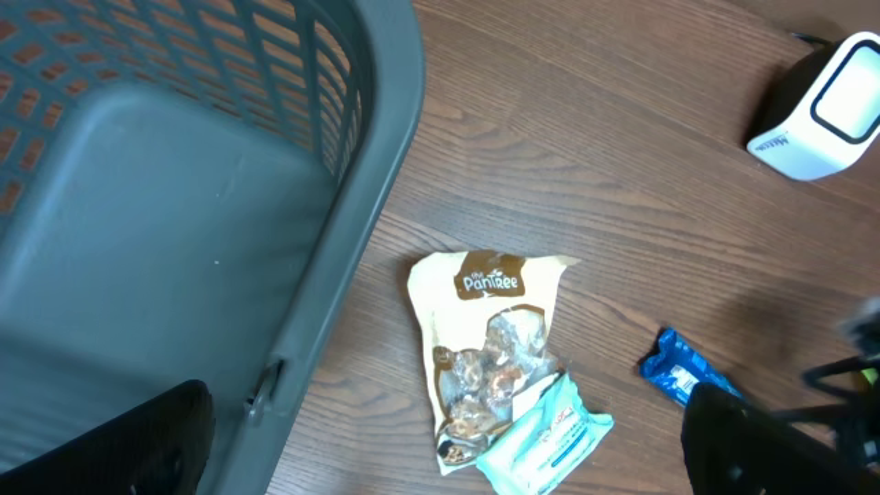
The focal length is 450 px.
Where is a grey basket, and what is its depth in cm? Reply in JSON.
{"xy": [209, 117], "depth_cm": 38.9}
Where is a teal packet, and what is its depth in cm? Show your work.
Pixel: (554, 435)
Edge pixels: (519, 419), (570, 470)
Apparent size = √((570 − 519)² + (470 − 419)²) = 72 px
Real size ≈ 6.9 cm
Distance = focal length × real size ÷ apparent size = 450 × 6.9 ÷ 72 = 43.1 cm
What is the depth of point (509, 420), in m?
0.418
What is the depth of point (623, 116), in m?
0.479
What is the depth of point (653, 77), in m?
0.487
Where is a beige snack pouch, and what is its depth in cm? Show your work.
Pixel: (481, 290)
Edge pixels: (491, 251), (502, 434)
Apparent size = √((502 − 491)² + (434 − 251)²) = 183 px
Real size ≈ 17.1 cm
Distance = focal length × real size ÷ apparent size = 450 × 17.1 ÷ 183 = 42.0 cm
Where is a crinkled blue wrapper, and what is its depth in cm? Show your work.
Pixel: (677, 369)
Edge pixels: (671, 397), (705, 360)
Apparent size = √((705 − 671)² + (397 − 360)²) = 50 px
Real size ≈ 5.1 cm
Distance = focal length × real size ÷ apparent size = 450 × 5.1 ÷ 50 = 45.9 cm
